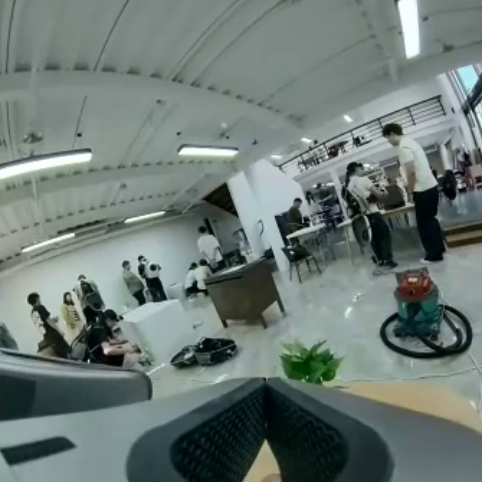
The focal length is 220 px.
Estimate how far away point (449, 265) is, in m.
2.197
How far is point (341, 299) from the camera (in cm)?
257.6
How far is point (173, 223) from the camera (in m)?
6.028
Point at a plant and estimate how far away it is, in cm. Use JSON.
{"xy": [308, 361], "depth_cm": 54.3}
